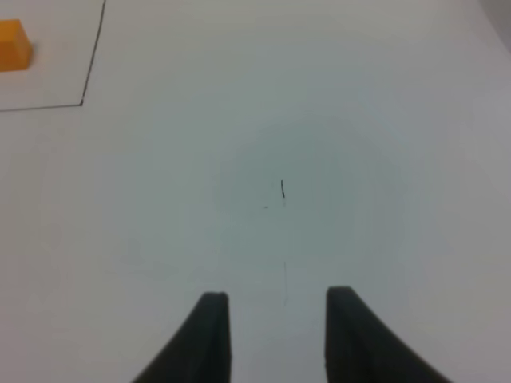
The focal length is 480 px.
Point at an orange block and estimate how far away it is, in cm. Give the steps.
Position in the image: (14, 44)
Edges: (15, 20), (15, 69)
Size in pixels = 69 - 20 = 49 px
Physical size ≈ 5.2 cm
Depth = focal length * physical size / size in pixels = 480 * 5.2 / 49 = 50.9 cm
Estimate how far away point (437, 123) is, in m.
0.484
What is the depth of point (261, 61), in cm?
55.0
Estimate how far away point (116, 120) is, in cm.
48.9
